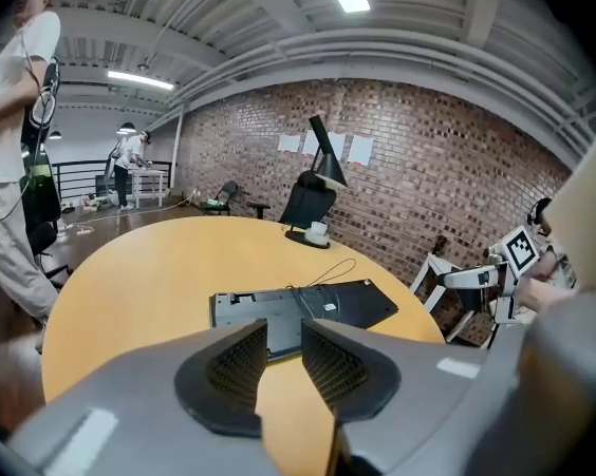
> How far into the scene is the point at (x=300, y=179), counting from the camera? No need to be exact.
1.5 meters.
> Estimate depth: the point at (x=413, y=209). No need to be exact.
1.4 meters.
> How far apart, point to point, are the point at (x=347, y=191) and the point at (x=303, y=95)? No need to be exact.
1.4 meters.
